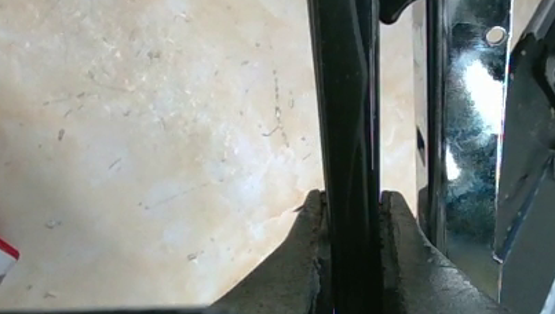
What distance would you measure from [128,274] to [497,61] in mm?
158

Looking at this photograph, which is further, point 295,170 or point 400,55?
point 400,55

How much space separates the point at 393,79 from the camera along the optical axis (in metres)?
0.29

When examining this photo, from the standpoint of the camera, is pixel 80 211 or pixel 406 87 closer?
pixel 80 211

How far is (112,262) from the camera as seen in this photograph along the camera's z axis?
0.698 ft

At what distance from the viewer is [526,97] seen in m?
0.34

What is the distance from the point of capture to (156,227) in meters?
0.22

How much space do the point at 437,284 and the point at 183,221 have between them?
0.497 feet

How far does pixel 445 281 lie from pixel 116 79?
15.4 cm

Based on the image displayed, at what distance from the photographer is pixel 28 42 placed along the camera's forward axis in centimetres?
19.6

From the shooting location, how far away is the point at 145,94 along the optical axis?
0.22 meters

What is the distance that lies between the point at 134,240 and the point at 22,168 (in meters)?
0.04

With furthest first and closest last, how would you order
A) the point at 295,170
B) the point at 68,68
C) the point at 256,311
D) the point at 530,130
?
the point at 530,130 → the point at 295,170 → the point at 68,68 → the point at 256,311

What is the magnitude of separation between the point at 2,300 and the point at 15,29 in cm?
8.3

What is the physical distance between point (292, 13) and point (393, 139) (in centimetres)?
8.2

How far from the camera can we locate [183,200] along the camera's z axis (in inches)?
8.92

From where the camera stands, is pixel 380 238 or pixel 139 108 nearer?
pixel 380 238

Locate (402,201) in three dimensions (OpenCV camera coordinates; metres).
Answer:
(0.028, 0.010, 0.132)

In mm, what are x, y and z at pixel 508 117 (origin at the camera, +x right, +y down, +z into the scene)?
(136, -23, 335)

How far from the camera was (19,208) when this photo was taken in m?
0.20

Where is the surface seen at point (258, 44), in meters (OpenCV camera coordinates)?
(-0.007, -0.046, 0.243)

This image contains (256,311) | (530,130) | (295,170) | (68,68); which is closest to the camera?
(256,311)

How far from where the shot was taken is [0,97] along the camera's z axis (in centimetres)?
19.2
